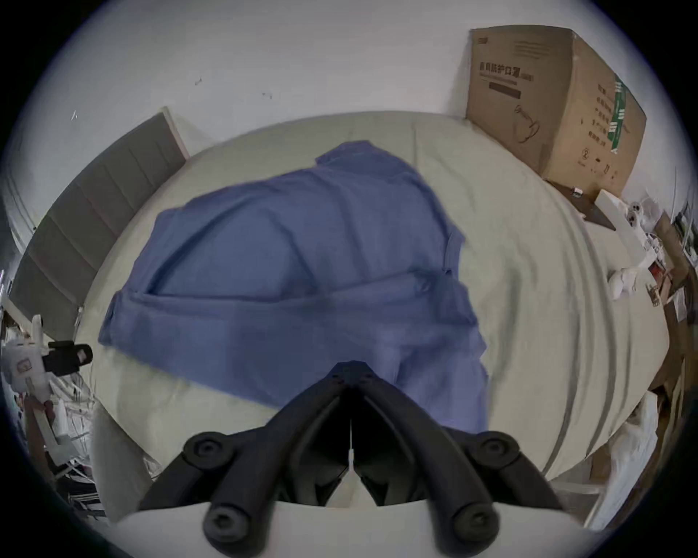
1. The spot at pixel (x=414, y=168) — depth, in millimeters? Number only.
361
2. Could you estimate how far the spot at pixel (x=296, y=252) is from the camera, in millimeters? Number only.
262
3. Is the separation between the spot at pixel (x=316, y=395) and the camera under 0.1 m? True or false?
True
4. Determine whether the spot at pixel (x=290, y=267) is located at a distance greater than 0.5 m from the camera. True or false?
False
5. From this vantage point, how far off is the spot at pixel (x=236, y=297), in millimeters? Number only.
228
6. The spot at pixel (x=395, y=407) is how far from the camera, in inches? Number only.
2.6
